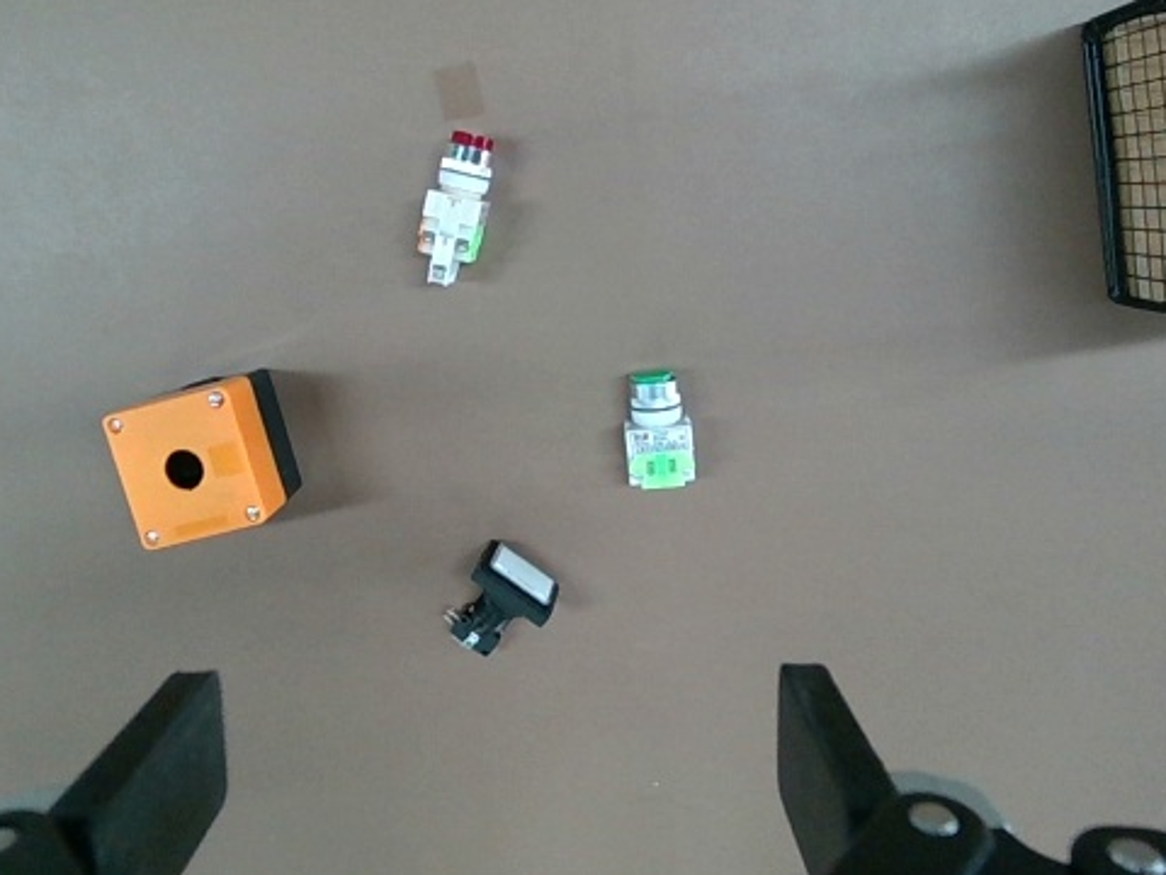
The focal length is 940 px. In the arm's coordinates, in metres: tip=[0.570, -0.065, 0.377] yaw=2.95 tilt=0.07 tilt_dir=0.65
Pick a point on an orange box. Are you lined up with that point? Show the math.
Orange box: pixel (205, 455)
Where the gripper would land: (581, 345)
Error right in the image ≈ -0.196 m
Error up in the image ≈ -0.044 m
Image right, in the arm's axes = (cos(yaw), sin(yaw)) = (cos(2.95), sin(2.95)) = (-0.982, 0.190)
Image up, in the arm's axes = (-sin(yaw), cos(yaw)) = (-0.190, -0.982)
Move = error right · image right + error up · image up = -0.196 · (-0.982, 0.190) + (-0.044) · (-0.190, -0.982) = (0.201, 0.006) m
Goal = tip + move = (0.570, -0.065) + (0.201, 0.006) = (0.771, -0.059) m
Length of the move = √(0.201² + 0.006²) = 0.201 m
Lined up (within 0.02 m)? 0.201 ≥ 0.02, so no
